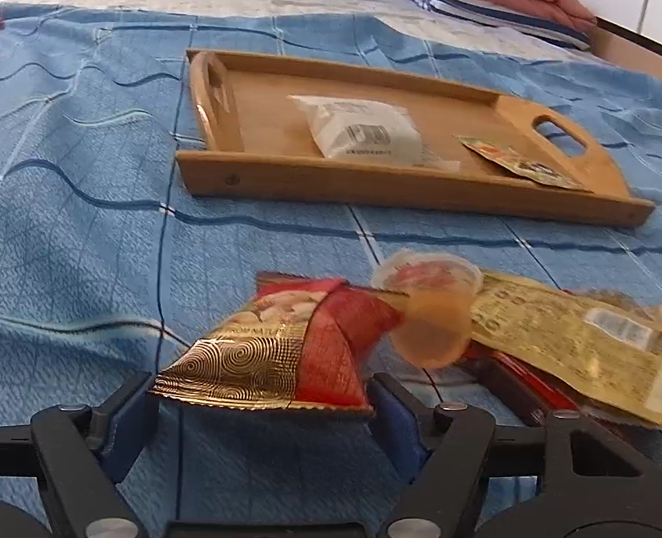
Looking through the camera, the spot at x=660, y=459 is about 7 inches away.
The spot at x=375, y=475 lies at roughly 6 inches from the camera.
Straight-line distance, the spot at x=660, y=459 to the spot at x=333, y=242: 8 inches.
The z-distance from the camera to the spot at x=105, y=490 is 3 inches.
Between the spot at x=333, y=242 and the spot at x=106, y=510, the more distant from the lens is the spot at x=333, y=242.
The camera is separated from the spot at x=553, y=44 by 54 inches.
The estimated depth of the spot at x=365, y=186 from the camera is 12 inches.
